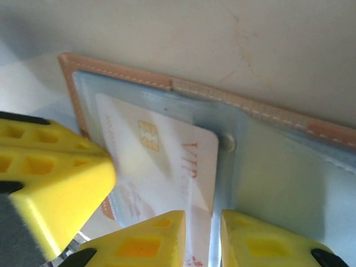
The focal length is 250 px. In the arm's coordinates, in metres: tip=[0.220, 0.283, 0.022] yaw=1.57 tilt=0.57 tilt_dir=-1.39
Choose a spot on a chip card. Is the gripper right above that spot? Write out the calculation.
Chip card: at (167, 165)
Going straight down, the gripper lands at: (207, 217)
Error right in the picture ≈ -0.018 m
Error up in the picture ≈ 0.017 m
Picture right, in the arm's axes = (cos(yaw), sin(yaw)) = (cos(1.57), sin(1.57)) = (0.001, 1.000)
Picture up, in the arm's axes = (-sin(yaw), cos(yaw)) = (-1.000, 0.001)
Move = error right · picture right + error up · picture up = -0.018 · (0.001, 1.000) + 0.017 · (-1.000, 0.001) = (-0.017, -0.018) m
Goal = tip + move = (0.220, 0.283) + (-0.017, -0.018) = (0.203, 0.265) m
Length of the move = √((-0.017)² + (-0.018)²) = 0.025 m
Lined up (within 0.02 m)? 0.025 ≥ 0.02, so no
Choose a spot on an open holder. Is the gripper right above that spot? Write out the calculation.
Open holder: at (314, 131)
Going straight down, the gripper lands at: (207, 217)
Error right in the picture ≈ 0.028 m
Error up in the picture ≈ 0.045 m
Picture right, in the arm's axes = (cos(yaw), sin(yaw)) = (cos(1.57), sin(1.57)) = (0.001, 1.000)
Picture up, in the arm's axes = (-sin(yaw), cos(yaw)) = (-1.000, 0.001)
Move = error right · picture right + error up · picture up = 0.028 · (0.001, 1.000) + 0.045 · (-1.000, 0.001) = (-0.045, 0.028) m
Goal = tip + move = (0.220, 0.283) + (-0.045, 0.028) = (0.175, 0.311) m
Length of the move = √((-0.045)² + 0.028²) = 0.053 m
Lined up (within 0.02 m)? 0.053 ≥ 0.02, so no
